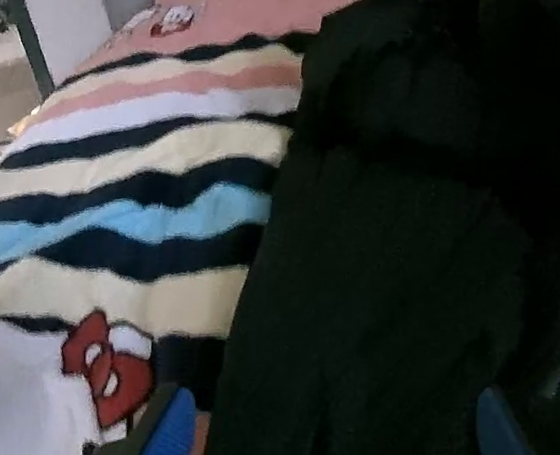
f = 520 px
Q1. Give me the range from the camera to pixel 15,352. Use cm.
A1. Estimated at 25.9 cm.

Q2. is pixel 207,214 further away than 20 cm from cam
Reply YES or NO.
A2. YES.

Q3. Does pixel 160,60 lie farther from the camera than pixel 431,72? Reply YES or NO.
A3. YES.

